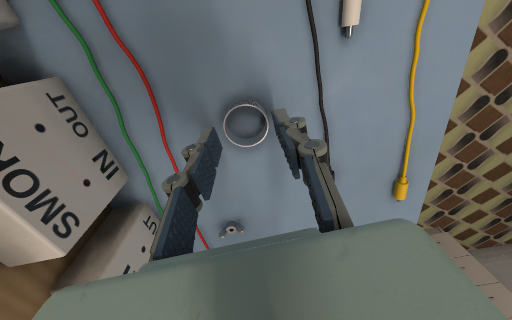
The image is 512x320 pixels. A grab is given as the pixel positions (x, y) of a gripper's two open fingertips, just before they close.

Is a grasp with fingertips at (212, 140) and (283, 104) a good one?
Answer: Yes

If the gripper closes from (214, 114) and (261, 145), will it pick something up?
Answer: Yes

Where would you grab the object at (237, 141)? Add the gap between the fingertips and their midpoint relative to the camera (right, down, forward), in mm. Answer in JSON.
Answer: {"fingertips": [[213, 122], [278, 121]], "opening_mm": 68, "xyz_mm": [-10, -40, 209]}

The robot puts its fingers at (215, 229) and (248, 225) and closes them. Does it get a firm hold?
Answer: Yes

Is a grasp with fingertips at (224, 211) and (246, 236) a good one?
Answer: Yes

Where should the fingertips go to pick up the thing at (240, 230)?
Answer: [[217, 233], [247, 218]]

